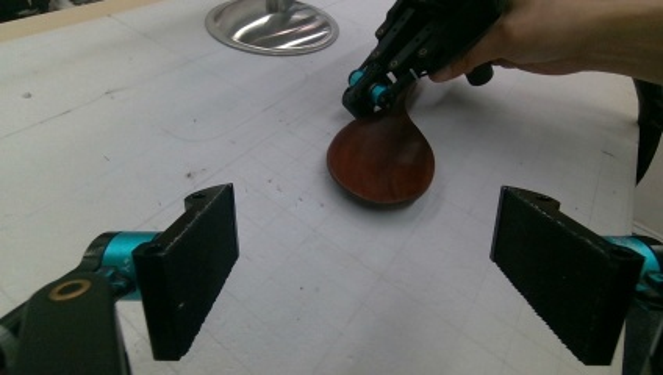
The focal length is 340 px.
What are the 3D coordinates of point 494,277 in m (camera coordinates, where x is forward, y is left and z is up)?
(0.198, -0.096, -0.053)

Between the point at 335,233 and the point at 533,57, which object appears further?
the point at 533,57

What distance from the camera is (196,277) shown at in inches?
3.04

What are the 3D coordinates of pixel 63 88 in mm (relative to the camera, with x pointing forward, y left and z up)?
(266, 212, 78)

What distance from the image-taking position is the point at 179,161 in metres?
0.229

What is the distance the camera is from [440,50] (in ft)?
0.797

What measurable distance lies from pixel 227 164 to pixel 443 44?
0.569 ft

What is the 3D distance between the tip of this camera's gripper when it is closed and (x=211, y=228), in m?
0.049

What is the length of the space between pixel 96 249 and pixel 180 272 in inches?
0.83

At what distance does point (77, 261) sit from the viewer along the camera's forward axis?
17.4cm

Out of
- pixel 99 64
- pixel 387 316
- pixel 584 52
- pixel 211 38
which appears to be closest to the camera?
pixel 387 316

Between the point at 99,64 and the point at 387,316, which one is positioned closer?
the point at 387,316

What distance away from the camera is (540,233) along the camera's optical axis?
82mm

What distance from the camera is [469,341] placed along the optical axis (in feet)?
0.563

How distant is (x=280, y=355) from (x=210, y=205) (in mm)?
103

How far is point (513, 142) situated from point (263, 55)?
9.72 inches

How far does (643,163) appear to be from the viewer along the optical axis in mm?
316

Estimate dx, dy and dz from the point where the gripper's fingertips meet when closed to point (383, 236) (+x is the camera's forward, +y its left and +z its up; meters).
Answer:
(0.095, -0.022, -0.023)

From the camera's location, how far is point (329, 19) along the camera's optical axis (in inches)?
15.74

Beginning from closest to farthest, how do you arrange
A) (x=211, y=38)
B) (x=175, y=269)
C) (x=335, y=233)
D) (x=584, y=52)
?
(x=175, y=269), (x=335, y=233), (x=584, y=52), (x=211, y=38)

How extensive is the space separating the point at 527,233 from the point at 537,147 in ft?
0.799

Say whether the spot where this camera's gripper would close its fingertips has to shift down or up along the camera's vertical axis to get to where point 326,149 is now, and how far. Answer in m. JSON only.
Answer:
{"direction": "up", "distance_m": 0.036}

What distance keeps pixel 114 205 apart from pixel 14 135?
0.101m

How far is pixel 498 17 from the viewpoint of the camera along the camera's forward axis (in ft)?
0.758

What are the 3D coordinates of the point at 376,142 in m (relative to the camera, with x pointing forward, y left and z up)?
(0.247, -0.032, 0.032)

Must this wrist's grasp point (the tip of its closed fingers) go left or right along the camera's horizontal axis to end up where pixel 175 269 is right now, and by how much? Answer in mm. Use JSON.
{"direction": "left", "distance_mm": 41}

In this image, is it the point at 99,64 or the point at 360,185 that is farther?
the point at 99,64
